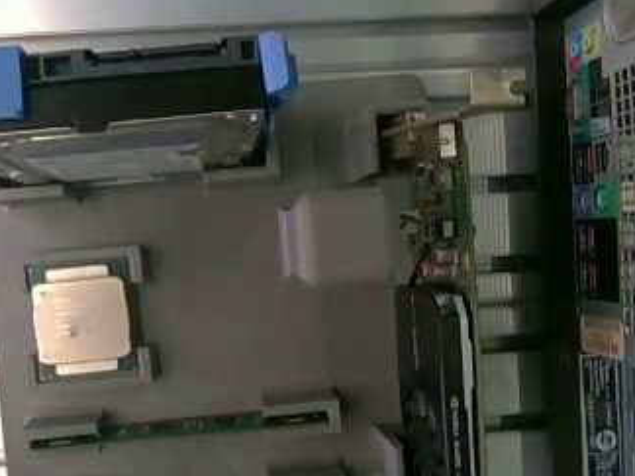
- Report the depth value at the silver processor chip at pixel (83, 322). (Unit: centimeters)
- about 34.4 centimeters
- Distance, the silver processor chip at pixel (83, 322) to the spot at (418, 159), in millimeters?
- about 166 millimeters
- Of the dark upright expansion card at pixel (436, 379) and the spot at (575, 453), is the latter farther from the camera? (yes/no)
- yes
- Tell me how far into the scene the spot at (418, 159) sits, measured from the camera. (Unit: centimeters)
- about 33.4 centimeters
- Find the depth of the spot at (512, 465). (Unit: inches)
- about 15.4 inches
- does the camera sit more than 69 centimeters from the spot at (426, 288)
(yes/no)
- no
